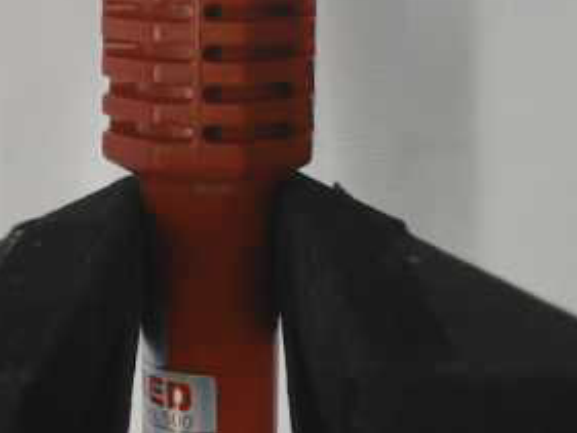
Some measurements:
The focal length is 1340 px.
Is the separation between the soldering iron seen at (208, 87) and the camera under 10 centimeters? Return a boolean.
False
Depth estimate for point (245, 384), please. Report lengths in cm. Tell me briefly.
The depth is 16 centimeters.
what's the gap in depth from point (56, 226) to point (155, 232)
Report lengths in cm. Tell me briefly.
My estimate is 3 centimeters.
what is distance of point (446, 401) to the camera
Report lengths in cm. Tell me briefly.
Roughly 8 centimeters.
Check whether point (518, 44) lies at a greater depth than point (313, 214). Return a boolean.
True
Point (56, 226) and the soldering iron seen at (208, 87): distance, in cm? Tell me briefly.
roughly 3 centimeters
